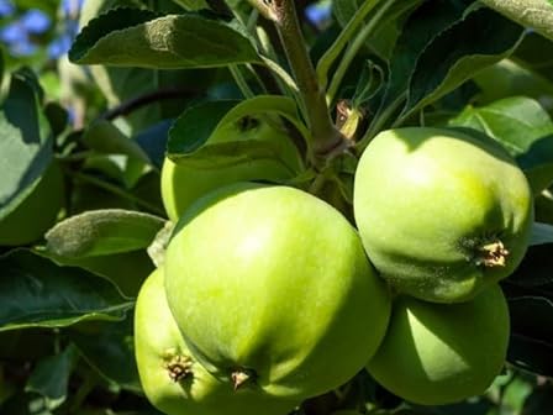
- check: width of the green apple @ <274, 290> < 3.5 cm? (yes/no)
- no
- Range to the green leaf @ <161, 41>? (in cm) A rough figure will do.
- 56 cm
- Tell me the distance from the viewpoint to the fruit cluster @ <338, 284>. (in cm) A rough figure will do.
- 53 cm
